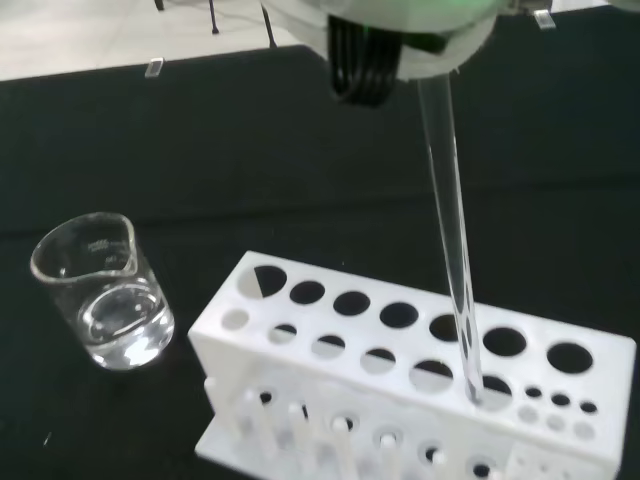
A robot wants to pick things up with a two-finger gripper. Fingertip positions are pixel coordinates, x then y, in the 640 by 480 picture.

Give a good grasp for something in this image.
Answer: [[34, 307], [159, 245]]

